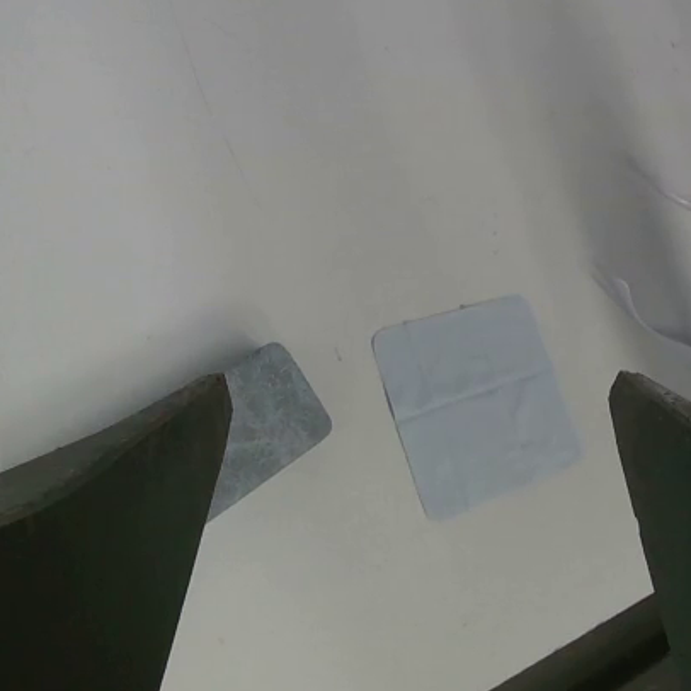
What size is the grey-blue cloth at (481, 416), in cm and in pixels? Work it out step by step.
Real size ≈ 13.4 cm
Edges: (447, 313), (506, 491)
Apparent size = √((506 - 447)² + (491 - 313)²) = 188 px
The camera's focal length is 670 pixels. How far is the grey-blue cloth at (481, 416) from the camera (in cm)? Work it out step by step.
Distance = focal length × real size / apparent size = 670 × 13.4 / 188 = 47.8 cm
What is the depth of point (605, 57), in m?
0.647
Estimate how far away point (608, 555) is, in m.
0.494
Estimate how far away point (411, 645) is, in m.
0.414
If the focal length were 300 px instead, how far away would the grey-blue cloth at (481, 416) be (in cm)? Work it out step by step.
Distance = focal length × real size / apparent size = 300 × 13.4 / 188 = 21.4 cm
